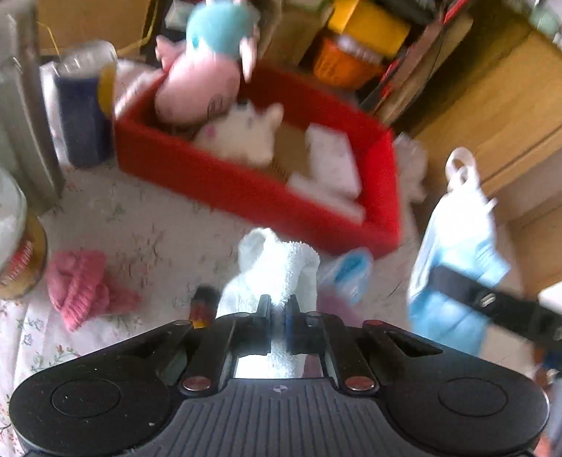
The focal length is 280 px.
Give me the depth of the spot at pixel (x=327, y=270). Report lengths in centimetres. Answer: about 25.6 cm
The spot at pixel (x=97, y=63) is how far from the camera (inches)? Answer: about 5.5 in
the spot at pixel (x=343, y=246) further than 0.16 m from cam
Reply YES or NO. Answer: YES
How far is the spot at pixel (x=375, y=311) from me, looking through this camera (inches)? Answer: about 11.2 in
